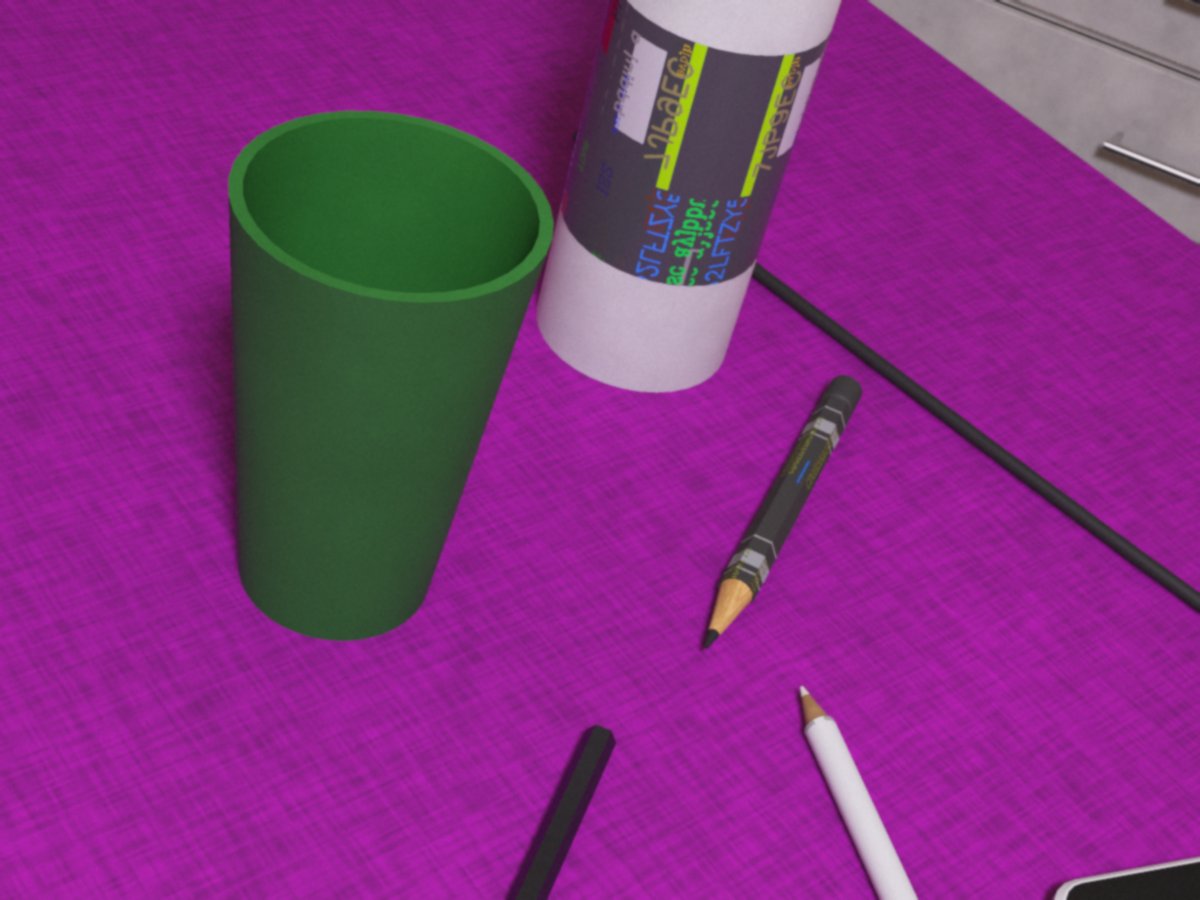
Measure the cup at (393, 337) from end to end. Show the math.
Physical size ~ 12.5 cm
Edges: (388, 113), (401, 624)
Size in the image = sqrt((401 - 388)**2 + (624 - 113)**2) = 511 px
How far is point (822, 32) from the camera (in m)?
0.471
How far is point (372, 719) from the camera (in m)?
0.424
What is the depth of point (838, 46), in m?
0.725
